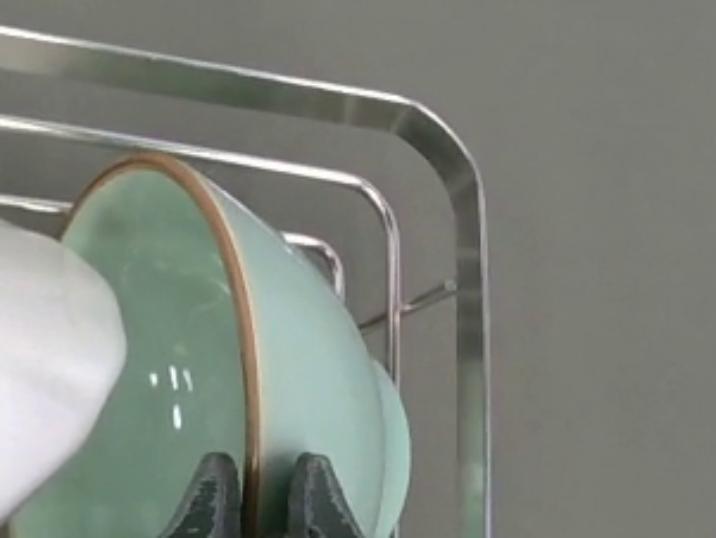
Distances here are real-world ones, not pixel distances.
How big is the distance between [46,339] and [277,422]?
0.05m

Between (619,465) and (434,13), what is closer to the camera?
(619,465)

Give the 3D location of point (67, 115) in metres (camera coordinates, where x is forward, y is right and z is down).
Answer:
(0.295, -0.092, -0.048)

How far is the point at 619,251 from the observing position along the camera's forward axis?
1.129 ft

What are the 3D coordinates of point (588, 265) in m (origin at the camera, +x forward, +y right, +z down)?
(0.338, 0.081, -0.001)

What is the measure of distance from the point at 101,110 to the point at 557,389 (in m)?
0.18

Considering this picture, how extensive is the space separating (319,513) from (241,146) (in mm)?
211

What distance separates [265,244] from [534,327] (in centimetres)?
16.8

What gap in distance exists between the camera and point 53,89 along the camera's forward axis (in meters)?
0.30

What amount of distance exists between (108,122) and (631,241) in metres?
0.19

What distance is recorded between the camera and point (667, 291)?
345 mm

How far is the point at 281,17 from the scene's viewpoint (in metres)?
0.33

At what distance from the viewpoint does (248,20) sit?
32.5 cm

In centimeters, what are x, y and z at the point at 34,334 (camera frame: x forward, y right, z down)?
(17.1, -6.1, 1.2)

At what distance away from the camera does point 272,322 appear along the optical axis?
0.530 ft

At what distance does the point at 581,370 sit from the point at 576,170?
0.07 meters

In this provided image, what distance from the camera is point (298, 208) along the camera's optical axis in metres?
0.31

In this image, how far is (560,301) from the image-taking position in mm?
330

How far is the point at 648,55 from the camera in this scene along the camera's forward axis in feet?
1.23
